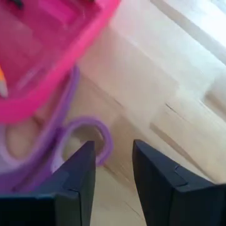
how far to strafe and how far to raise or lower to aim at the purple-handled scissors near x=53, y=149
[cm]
3.5 cm left, 1.0 cm down.
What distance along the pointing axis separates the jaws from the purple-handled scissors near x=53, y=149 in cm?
About 1.5 cm.
